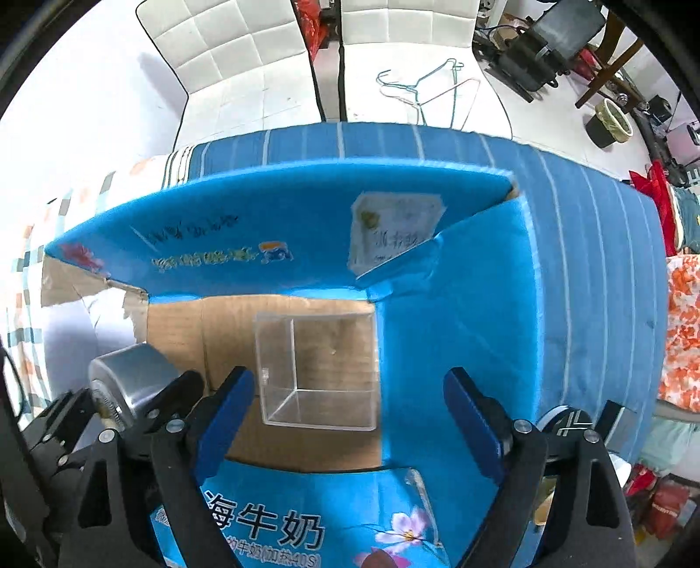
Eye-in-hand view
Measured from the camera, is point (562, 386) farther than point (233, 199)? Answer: Yes.
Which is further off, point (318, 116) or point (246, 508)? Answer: Point (318, 116) is further away.
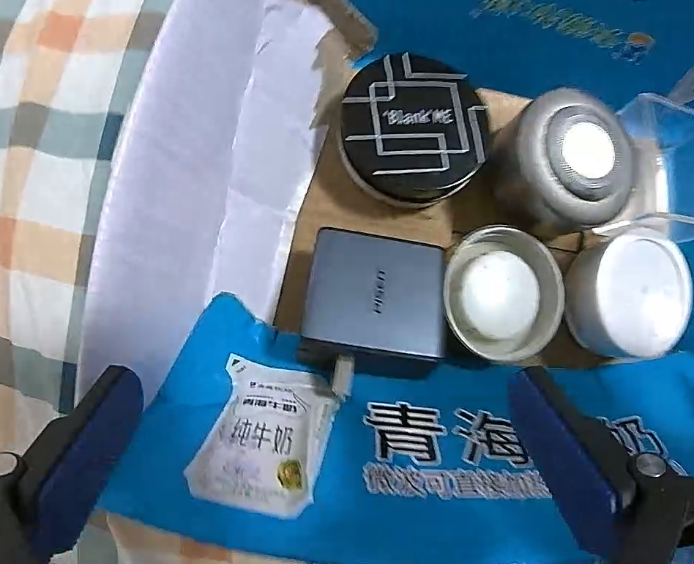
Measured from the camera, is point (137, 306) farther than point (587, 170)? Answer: No.
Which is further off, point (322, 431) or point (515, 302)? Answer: Point (515, 302) is further away.
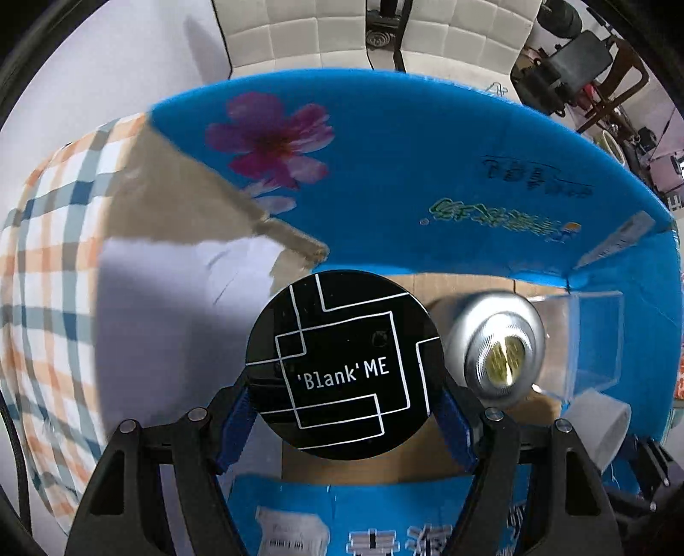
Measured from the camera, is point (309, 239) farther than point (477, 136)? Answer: Yes.
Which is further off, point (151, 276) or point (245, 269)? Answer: Point (245, 269) is further away.
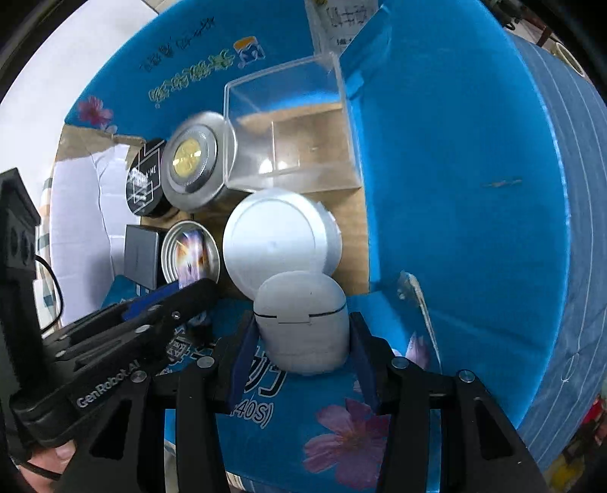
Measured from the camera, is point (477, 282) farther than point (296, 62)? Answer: No.
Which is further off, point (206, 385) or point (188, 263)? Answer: Point (188, 263) is further away.
